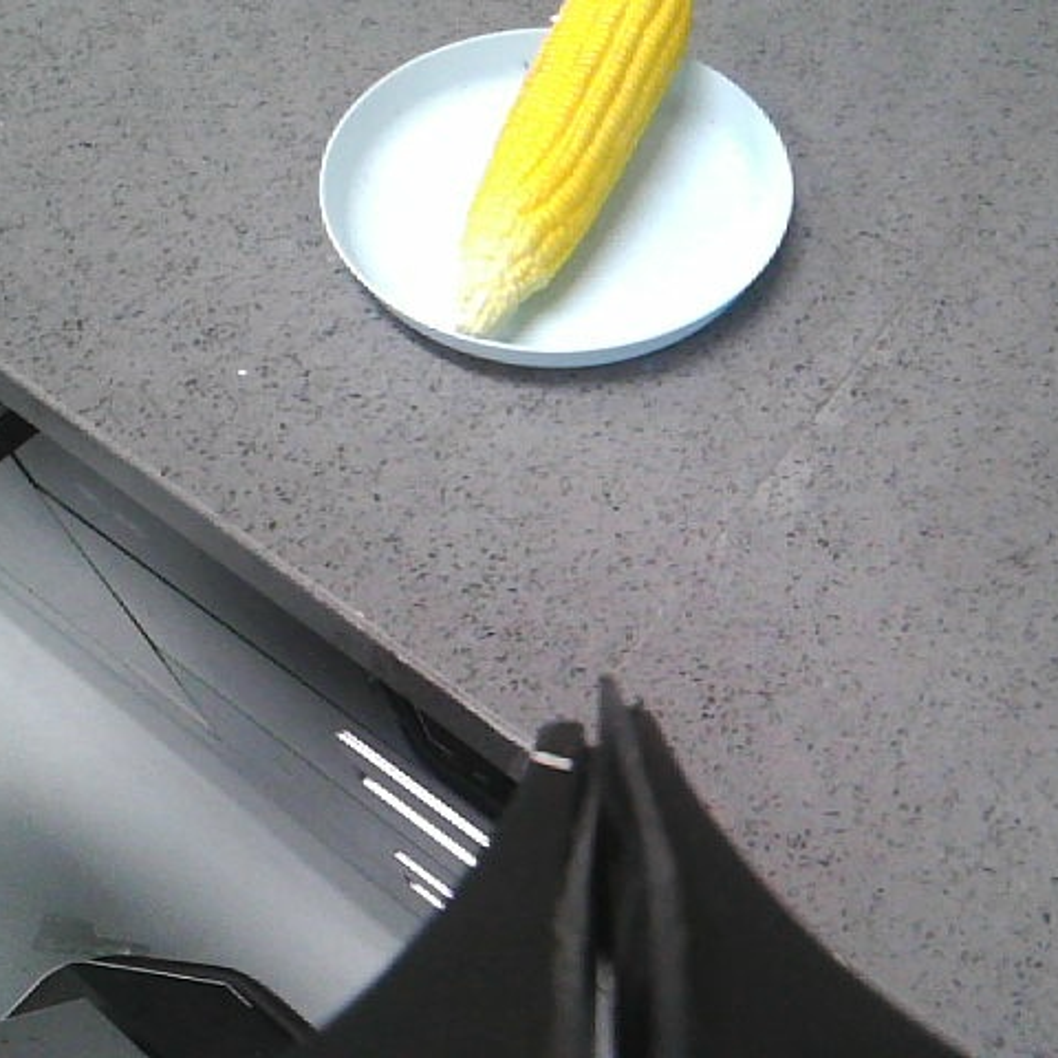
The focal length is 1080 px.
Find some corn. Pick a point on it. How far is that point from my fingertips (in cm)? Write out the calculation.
Where the fingertips would meet: at (611, 801), depth ≈ 11.7 cm
Corn: at (613, 54), depth ≈ 41.2 cm
Forward = object depth - fingertip depth = 41.2 - 11.7 = 29.5 cm
Right of the fingertips ≈ 0.8 cm
Down from the fingertips ≈ -20.2 cm
Straight-line distance = sqrt(forward^2 + right^2 + down^2) = sqrt(29.5^2 + 0.8^2 + (-20.2)^2) = 35.8 cm
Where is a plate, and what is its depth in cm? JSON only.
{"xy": [691, 225], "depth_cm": 44.0}
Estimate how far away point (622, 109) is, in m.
0.411
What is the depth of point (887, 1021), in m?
0.064
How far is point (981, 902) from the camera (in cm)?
30.0
